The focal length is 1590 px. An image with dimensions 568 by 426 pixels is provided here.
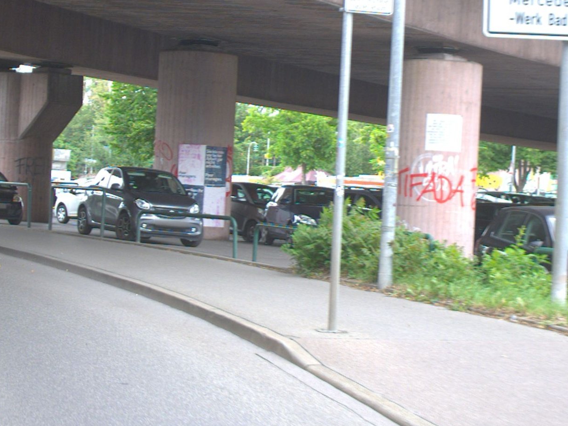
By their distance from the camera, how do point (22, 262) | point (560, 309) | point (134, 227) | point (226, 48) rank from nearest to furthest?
point (560, 309)
point (22, 262)
point (134, 227)
point (226, 48)

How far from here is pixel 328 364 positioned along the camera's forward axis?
39.9ft

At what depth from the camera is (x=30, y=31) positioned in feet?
153

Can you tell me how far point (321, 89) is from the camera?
5638 centimetres

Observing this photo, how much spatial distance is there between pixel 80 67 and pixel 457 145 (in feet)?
55.5

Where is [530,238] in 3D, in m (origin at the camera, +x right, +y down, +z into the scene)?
(2.71, 0.28, 17.66)

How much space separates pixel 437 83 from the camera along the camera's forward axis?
35.1 m

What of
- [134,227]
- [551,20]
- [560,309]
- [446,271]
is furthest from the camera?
[134,227]

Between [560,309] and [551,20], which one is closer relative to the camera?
[560,309]

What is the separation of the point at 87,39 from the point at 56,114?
2500 millimetres

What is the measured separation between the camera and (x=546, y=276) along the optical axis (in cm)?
1780

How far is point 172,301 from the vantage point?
17.8m

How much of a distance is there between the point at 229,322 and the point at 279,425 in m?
5.91

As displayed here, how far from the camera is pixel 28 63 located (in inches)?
1975

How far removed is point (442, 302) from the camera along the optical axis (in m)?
17.8

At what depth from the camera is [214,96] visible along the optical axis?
3953 centimetres

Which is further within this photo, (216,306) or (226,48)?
(226,48)

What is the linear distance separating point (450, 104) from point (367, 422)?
84.9 ft

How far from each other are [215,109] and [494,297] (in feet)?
76.3

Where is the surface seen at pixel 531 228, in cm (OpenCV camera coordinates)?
(273, 17, 1769)

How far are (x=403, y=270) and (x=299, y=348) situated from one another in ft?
22.8

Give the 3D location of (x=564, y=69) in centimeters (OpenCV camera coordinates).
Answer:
(679, -346, 3878)

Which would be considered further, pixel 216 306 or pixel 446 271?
pixel 446 271
